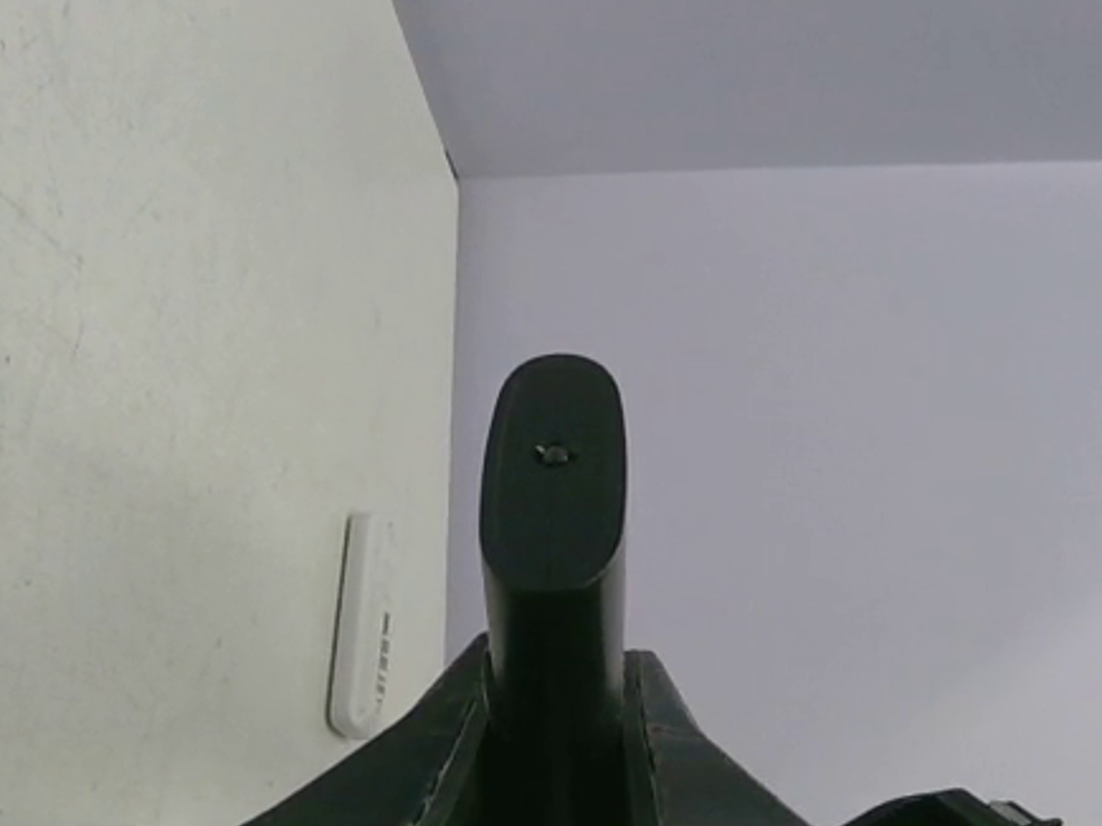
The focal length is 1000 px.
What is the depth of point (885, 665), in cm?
86.9
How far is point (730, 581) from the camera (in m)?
0.892
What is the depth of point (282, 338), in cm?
49.8
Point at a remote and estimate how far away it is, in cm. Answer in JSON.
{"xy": [548, 515], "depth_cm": 9.3}
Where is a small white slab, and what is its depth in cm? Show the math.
Pixel: (363, 627)
Endpoints: (353, 739), (376, 514)
Size in the image = √((376 − 353)² + (739 − 514)²) = 226 px
True size ≈ 13.6 cm
Distance = focal length × true size / size in the image = 1000 × 13.6 / 226 = 60.2 cm
